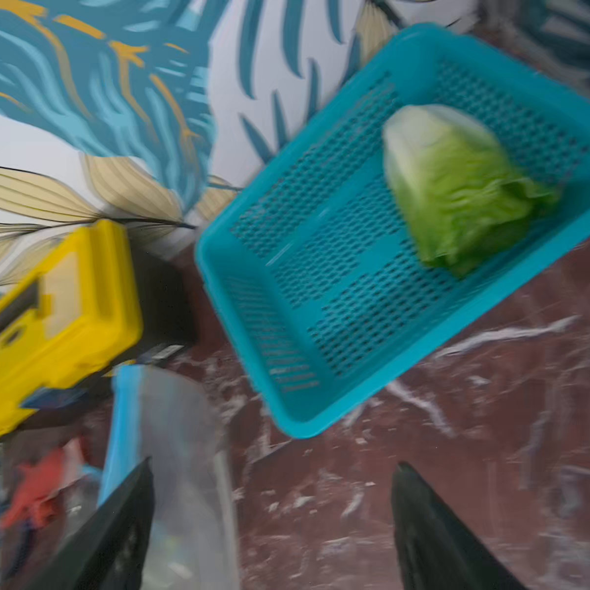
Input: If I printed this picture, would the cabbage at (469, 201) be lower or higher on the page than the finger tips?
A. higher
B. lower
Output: A
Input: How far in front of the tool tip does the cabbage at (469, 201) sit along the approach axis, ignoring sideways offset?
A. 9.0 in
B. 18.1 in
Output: A
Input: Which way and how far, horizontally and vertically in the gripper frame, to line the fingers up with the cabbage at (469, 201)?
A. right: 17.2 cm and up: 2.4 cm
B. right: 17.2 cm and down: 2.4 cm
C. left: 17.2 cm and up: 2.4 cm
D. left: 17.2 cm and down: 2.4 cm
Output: A
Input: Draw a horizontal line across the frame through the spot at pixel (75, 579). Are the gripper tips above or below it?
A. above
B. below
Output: A
